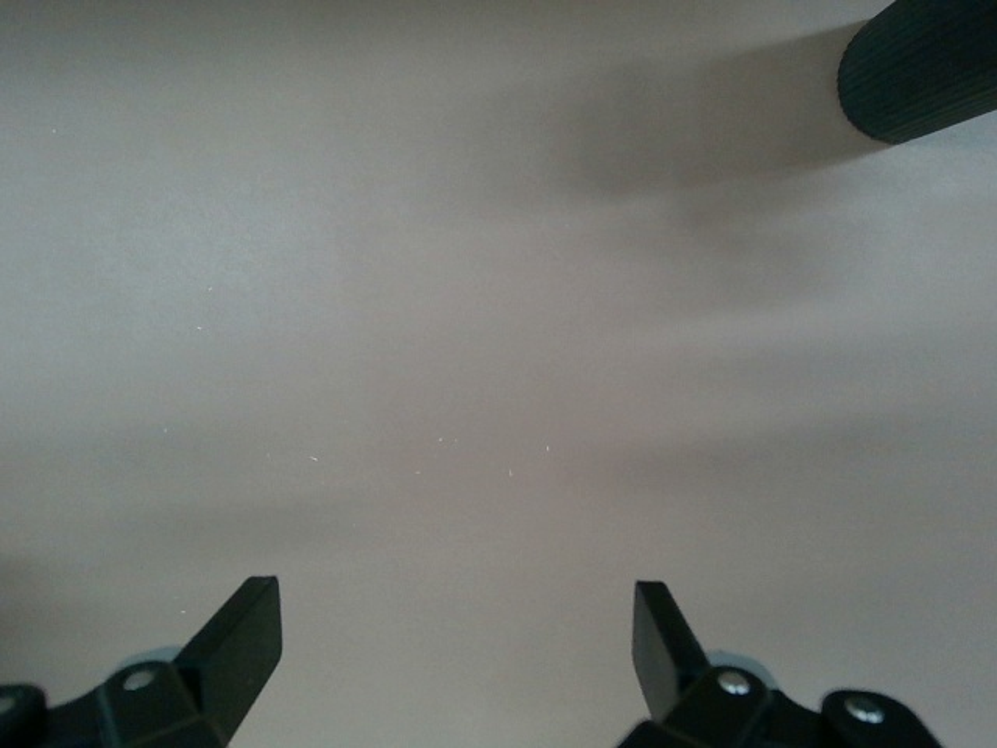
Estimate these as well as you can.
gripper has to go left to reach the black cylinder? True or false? false
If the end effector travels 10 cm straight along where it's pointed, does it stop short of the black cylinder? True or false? true
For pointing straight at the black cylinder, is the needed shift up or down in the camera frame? up
